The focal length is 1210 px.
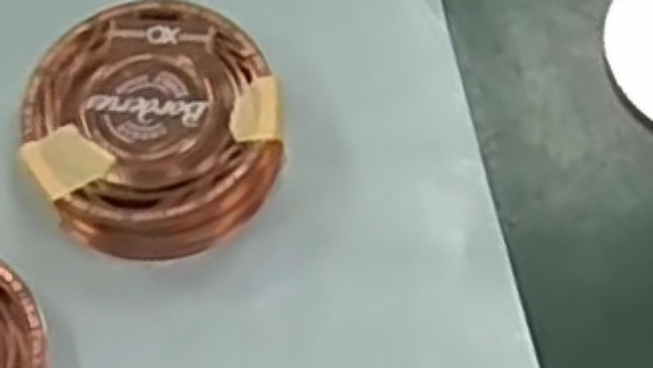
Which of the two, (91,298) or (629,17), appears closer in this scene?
(91,298)

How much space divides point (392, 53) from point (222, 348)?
0.093 m

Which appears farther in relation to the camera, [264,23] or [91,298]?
[264,23]

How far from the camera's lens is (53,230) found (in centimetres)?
29.1

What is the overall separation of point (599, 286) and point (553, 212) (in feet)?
0.072

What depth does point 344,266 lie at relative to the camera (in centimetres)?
28.6

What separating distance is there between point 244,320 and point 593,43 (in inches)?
4.73

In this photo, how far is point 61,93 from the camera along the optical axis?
0.947ft

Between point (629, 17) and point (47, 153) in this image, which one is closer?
point (47, 153)

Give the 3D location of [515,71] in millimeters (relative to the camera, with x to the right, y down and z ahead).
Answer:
(49, -29, 317)

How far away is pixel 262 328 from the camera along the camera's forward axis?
27.9 centimetres

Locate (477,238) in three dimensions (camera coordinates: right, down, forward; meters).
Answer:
(0.036, 0.013, 0.292)

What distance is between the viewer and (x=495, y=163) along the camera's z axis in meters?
0.304

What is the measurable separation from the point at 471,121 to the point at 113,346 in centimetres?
10.6

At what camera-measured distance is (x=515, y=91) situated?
0.315 meters

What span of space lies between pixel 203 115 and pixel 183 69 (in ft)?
0.046

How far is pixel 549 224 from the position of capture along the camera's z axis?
0.964 ft

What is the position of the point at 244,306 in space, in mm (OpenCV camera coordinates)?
(-19, 29, 282)

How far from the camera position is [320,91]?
31.1cm

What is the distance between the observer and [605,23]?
0.326 meters

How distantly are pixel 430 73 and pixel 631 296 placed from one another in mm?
76
